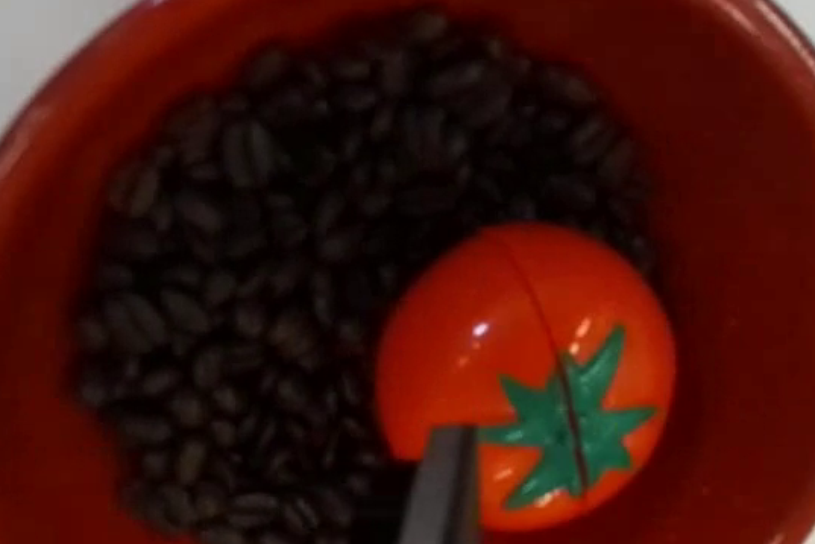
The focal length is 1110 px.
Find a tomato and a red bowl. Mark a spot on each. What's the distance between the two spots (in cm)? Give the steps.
Tomato: pixel (525, 374), depth ≈ 20.3 cm
Red bowl: pixel (782, 277), depth ≈ 21.1 cm
Difference across the image ≈ 5.2 cm
Depth difference = 21.1 - 20.3 = 0.8 cm
Distance = √(difference across the image² + depth difference²) = √(5.2² + 0.8²) = 5.3 cm
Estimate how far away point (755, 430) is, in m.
0.222
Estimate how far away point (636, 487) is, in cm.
24.3
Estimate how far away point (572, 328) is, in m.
0.205
